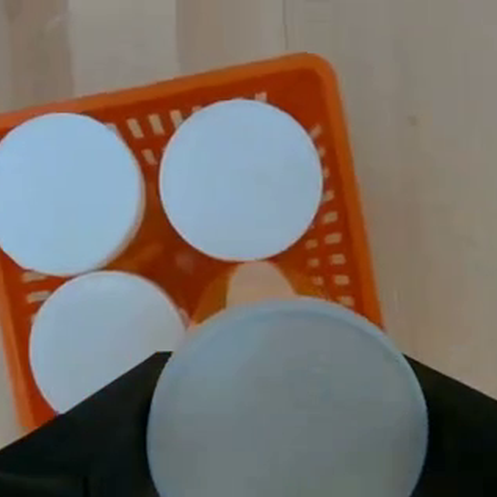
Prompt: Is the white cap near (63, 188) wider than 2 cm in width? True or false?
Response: True

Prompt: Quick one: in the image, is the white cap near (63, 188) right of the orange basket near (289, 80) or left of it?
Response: Left

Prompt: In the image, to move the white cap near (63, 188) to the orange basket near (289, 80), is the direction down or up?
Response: Up

